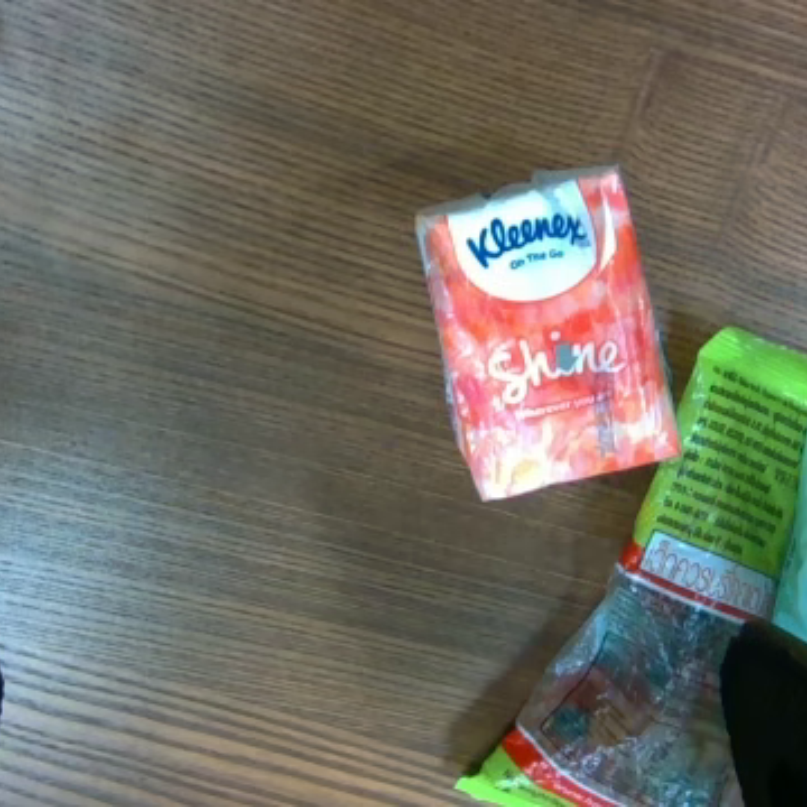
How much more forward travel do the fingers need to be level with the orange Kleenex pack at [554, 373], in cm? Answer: 9.3 cm or so.
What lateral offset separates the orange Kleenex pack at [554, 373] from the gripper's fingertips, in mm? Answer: It comes to 47 mm right.
